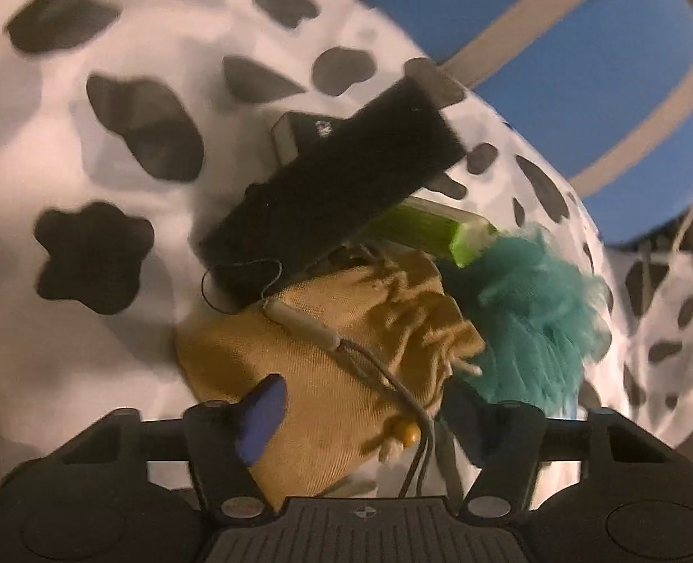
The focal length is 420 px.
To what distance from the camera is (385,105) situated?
0.16 metres

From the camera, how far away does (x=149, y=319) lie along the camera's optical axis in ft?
0.54

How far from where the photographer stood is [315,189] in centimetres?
17.8

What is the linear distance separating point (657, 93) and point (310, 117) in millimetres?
428

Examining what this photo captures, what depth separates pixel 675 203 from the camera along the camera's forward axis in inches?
18.38

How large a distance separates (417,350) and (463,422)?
3.28 inches

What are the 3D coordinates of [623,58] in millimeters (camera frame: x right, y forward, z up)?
(307, 341, 254)

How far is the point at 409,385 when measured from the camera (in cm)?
19.2

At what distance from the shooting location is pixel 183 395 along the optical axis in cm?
16.5

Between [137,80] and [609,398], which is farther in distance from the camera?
[609,398]

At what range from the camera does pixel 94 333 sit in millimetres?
145

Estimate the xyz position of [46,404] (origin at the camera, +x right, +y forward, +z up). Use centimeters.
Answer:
(-11.3, 12.2, -4.5)

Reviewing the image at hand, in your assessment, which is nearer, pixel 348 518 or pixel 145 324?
pixel 348 518

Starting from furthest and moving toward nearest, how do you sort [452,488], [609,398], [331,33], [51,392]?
[609,398] → [331,33] → [452,488] → [51,392]

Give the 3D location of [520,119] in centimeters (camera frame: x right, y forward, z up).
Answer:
(19.7, 42.1, 18.7)

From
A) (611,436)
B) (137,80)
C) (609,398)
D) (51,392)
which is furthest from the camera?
(609,398)

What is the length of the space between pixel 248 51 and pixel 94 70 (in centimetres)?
11.0

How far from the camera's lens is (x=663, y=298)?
0.49 meters

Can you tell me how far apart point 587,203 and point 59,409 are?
1.937ft

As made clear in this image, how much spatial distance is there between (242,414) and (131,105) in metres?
0.18

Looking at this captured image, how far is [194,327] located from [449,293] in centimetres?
12.6

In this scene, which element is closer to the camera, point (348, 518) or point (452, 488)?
point (348, 518)

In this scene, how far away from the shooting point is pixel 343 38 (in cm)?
32.3
